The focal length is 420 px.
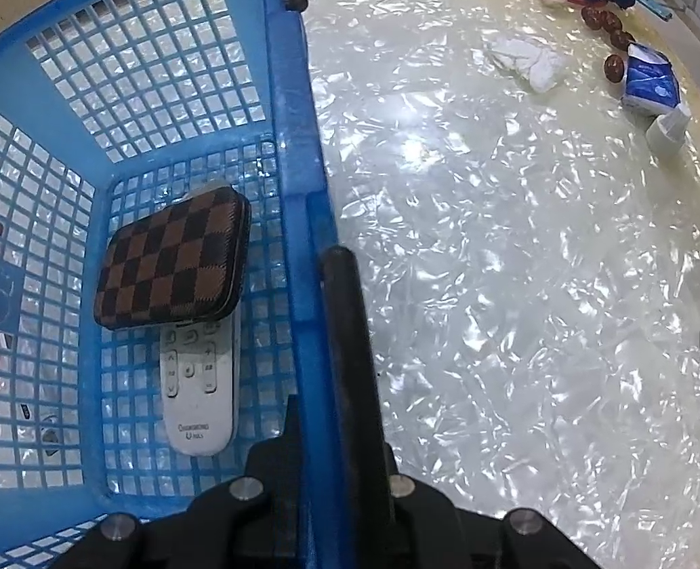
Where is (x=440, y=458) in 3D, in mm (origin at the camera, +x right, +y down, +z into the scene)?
(44, 83, 185)

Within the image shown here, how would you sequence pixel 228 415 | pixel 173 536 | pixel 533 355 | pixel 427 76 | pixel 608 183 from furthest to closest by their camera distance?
pixel 427 76 > pixel 608 183 > pixel 533 355 > pixel 228 415 > pixel 173 536

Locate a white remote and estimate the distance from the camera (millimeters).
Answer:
[197, 391], 177 millimeters

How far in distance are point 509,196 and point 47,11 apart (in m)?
0.280

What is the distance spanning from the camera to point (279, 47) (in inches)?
3.77

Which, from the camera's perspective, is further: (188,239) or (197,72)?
(197,72)

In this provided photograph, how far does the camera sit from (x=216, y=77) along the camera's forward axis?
0.698ft

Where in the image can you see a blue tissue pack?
[652, 79]

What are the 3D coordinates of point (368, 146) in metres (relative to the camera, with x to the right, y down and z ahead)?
(0.012, -0.085, 0.248)

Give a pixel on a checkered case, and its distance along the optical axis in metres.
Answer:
[174,256], 0.178 metres

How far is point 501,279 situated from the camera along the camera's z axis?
212 millimetres

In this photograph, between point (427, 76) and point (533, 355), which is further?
point (427, 76)

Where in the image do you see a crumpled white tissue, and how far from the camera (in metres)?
(526, 60), 0.251 metres

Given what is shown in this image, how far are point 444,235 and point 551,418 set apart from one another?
0.112m

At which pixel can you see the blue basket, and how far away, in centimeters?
[307, 162], 8.2 centimeters

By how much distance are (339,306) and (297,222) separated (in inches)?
0.76

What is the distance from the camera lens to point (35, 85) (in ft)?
0.560

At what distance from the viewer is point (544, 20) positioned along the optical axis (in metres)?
0.285

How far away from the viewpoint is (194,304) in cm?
16.5

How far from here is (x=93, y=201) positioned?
24.2cm

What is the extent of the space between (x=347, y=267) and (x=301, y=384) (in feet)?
0.072

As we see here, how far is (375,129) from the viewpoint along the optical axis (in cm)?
25.2
